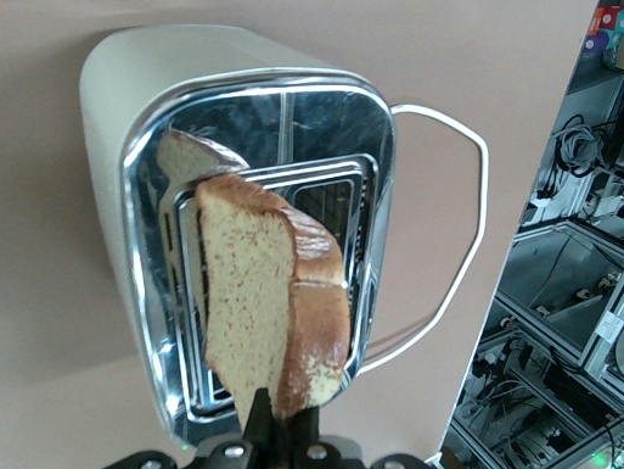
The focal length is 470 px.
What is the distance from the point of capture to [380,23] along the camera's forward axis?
0.426 metres

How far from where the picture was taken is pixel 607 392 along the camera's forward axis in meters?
1.285

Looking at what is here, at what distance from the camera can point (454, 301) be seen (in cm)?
70.5

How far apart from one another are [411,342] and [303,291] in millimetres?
596

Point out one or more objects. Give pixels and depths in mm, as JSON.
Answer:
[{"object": "toaster", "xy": [124, 158], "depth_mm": 199}, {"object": "bread", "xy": [270, 305], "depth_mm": 149}]

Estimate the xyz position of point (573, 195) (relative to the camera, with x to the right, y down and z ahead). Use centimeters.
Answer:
(113.2, -16.8, 200.8)

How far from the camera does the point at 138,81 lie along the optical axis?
0.227 metres

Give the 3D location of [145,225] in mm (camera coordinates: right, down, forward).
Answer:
(-76, -4, 215)

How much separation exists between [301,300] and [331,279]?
13mm

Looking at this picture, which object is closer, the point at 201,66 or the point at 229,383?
the point at 229,383

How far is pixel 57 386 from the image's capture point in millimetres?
440

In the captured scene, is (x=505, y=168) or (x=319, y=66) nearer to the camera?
(x=319, y=66)

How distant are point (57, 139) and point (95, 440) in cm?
32.5

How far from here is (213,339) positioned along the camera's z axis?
19.2cm

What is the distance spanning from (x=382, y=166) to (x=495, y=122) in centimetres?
36.1

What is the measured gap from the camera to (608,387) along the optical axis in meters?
1.257

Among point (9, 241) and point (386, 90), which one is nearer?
point (9, 241)

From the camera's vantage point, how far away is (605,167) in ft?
6.491
